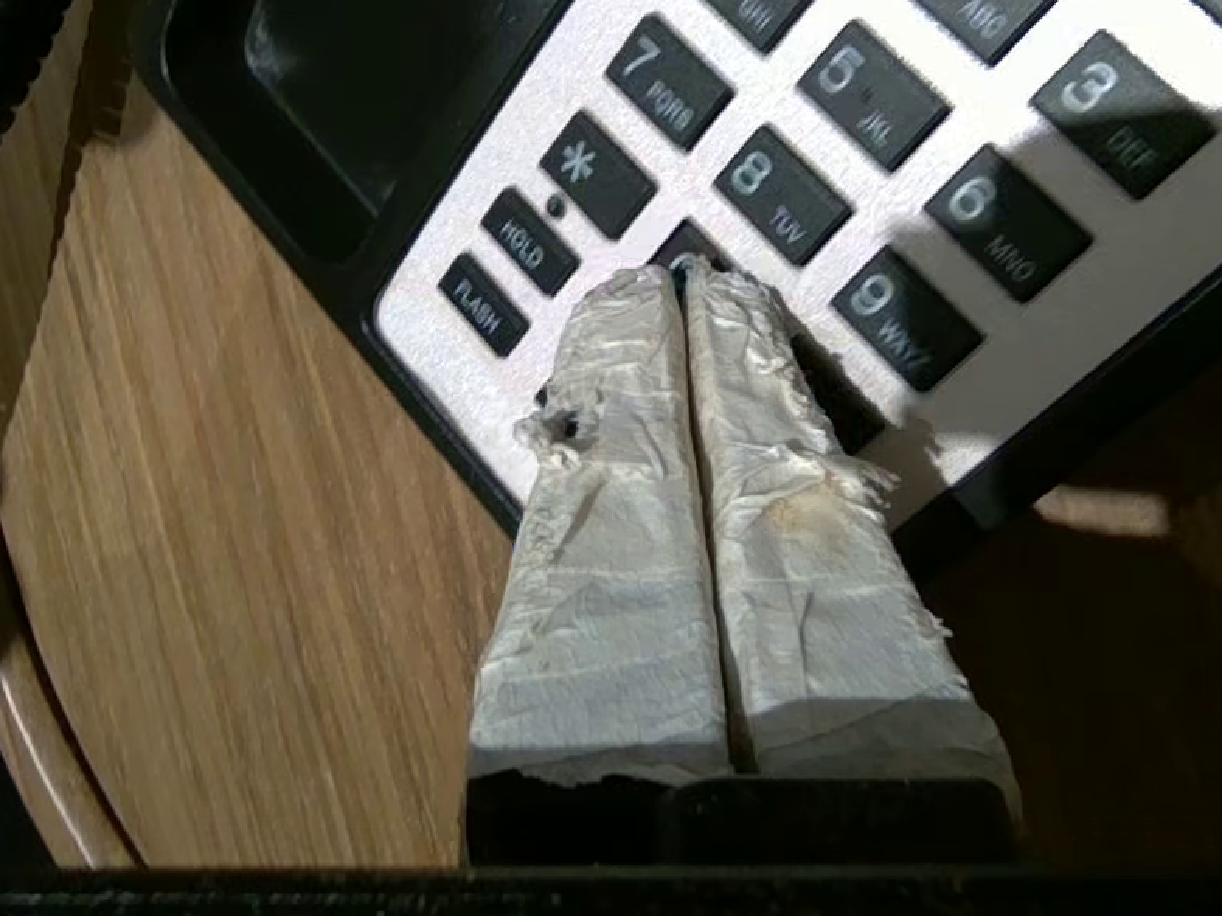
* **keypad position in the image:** 882,92
